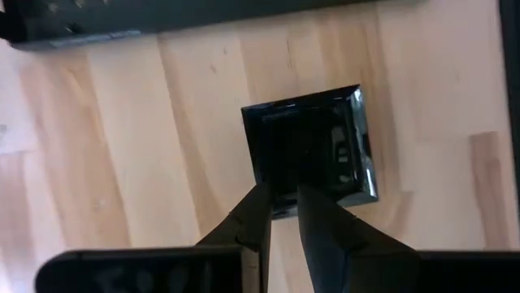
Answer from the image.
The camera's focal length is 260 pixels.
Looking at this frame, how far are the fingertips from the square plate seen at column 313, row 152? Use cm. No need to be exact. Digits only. 4
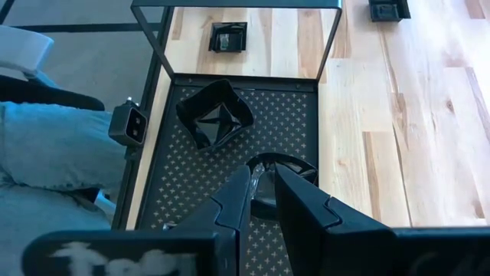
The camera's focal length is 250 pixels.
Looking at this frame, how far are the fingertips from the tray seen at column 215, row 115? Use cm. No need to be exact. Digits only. 27
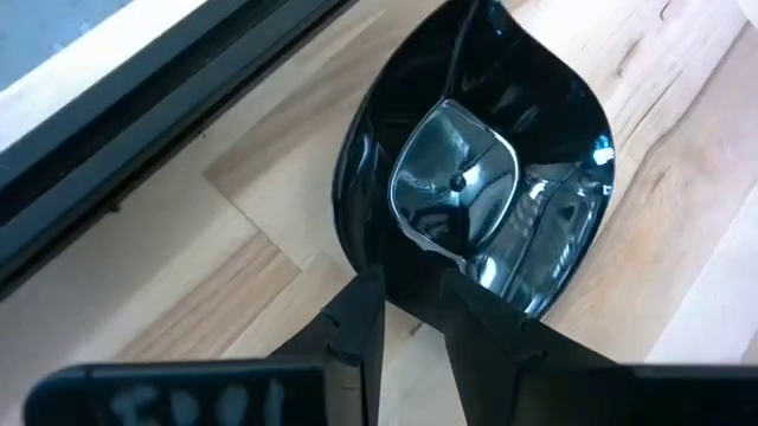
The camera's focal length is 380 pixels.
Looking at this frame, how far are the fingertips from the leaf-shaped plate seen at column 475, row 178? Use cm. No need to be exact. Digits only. 4
